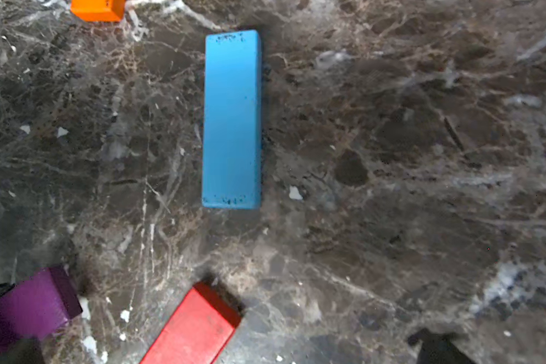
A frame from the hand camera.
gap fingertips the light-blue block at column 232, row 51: 14.0 cm
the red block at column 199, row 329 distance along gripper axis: 6.3 cm
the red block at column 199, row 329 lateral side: left
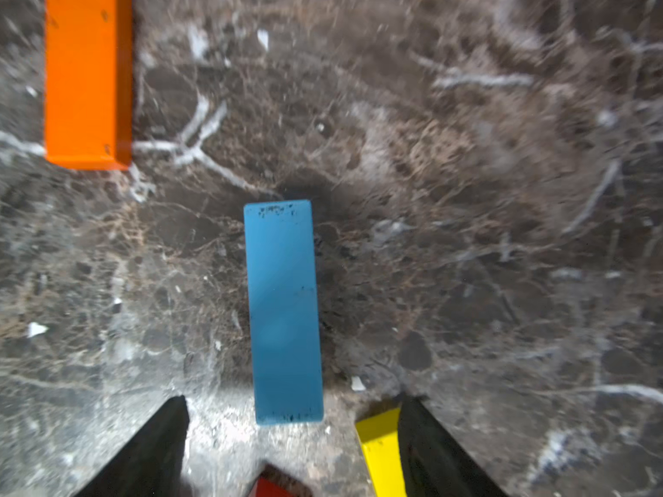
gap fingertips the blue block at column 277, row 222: 6.5 cm
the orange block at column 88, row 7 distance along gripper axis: 8.5 cm
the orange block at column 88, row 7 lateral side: left
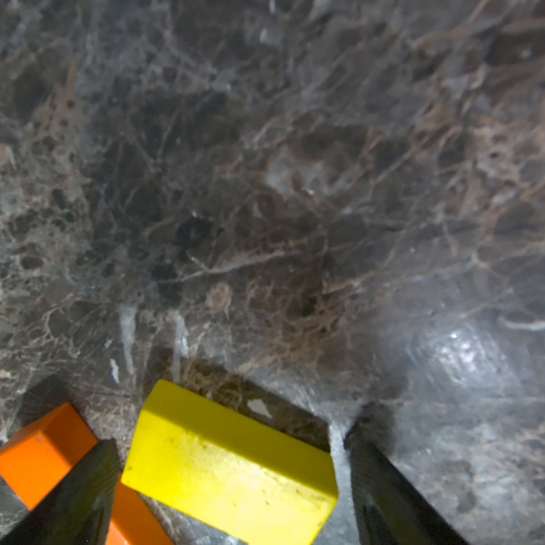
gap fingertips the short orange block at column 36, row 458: 6.6 cm
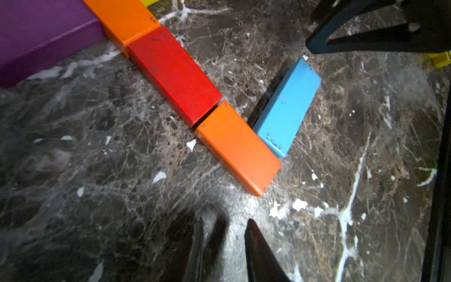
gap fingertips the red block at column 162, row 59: 10.4 cm
